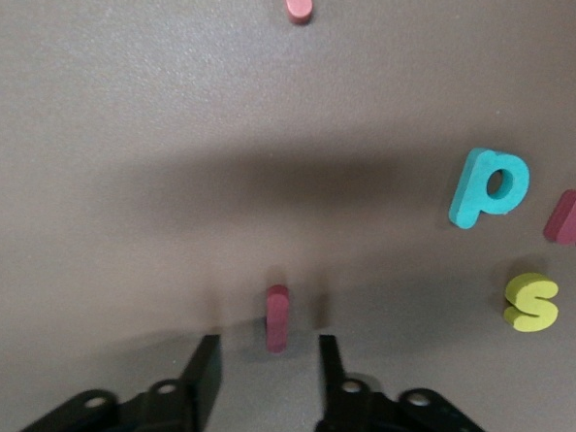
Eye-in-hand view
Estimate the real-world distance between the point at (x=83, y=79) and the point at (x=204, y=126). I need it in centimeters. Roughly 4.5 cm.
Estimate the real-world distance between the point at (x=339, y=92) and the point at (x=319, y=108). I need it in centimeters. Roughly 0.9 cm.
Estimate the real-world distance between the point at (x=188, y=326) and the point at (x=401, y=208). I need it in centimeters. Roughly 10.2 cm.
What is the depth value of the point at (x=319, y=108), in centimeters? Roughly 14.0 cm.
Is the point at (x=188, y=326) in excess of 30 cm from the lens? No.
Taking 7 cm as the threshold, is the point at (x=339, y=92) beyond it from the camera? Yes.
